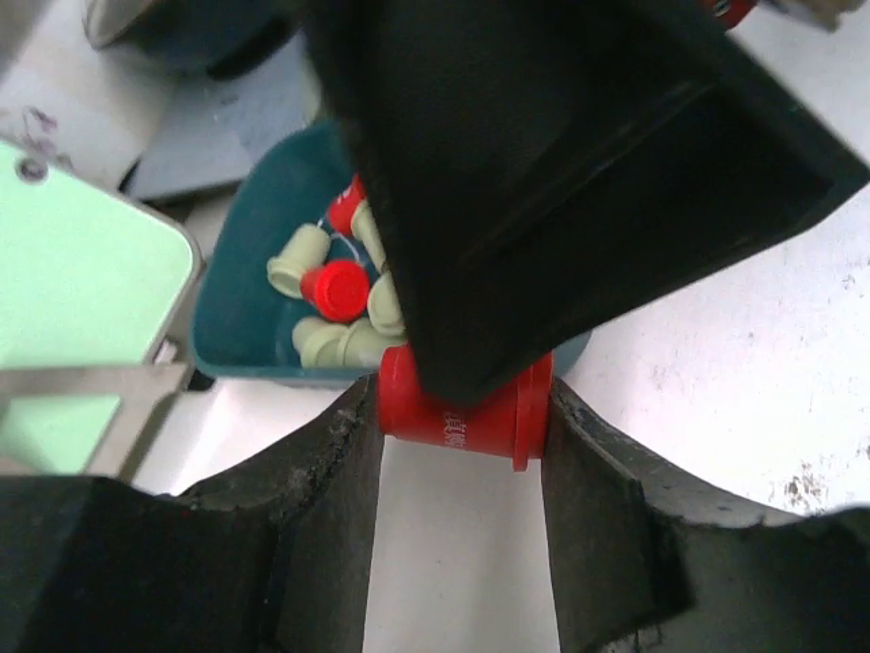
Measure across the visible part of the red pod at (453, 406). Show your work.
Physical size ≈ 4.1 cm
Opposite edges: (379, 403), (546, 412)
Size in pixels = √((546 − 379)² + (412 − 403)²) = 167 px
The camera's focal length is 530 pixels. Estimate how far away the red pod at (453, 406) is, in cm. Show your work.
Depth = focal length × physical size ÷ size in pixels = 530 × 4.1 ÷ 167 = 13.0 cm
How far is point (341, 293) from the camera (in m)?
0.318
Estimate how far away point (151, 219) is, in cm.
37.1
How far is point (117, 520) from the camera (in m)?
0.036
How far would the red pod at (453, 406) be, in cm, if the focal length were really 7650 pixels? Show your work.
Depth = focal length × physical size ÷ size in pixels = 7650 × 4.1 ÷ 167 = 187.8 cm
